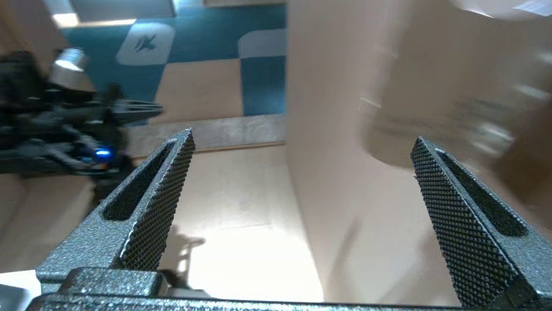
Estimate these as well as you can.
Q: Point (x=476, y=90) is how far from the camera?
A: Roughly 0.160 m.
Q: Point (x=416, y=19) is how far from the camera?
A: Roughly 0.149 m.
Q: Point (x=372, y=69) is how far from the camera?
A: Roughly 0.386 m.
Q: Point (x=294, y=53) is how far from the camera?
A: Roughly 0.850 m.
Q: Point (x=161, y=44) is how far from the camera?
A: Roughly 2.021 m.
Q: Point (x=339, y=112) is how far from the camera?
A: Roughly 0.539 m.
